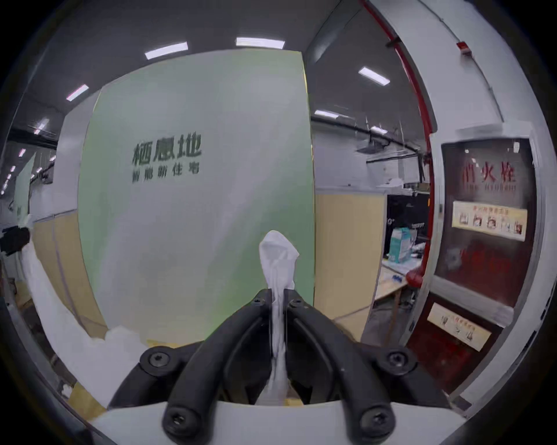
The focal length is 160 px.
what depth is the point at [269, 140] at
56 cm.
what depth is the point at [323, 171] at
517 cm.
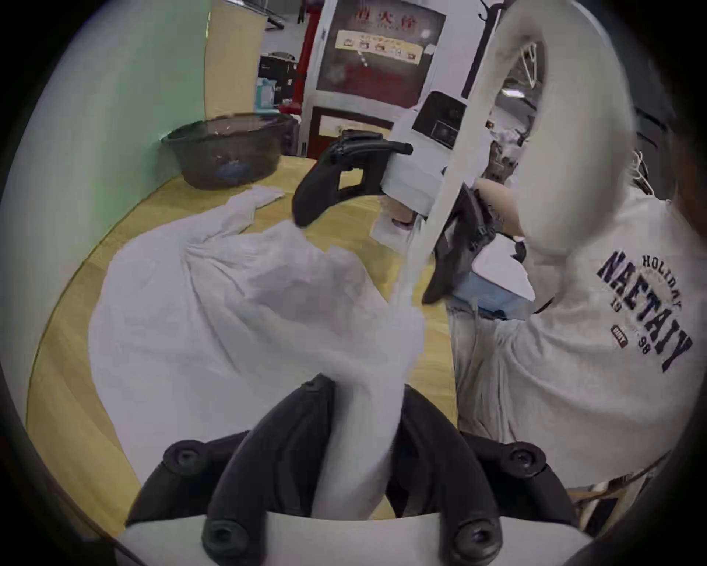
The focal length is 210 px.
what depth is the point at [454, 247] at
14 cm.
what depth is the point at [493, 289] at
114 cm.
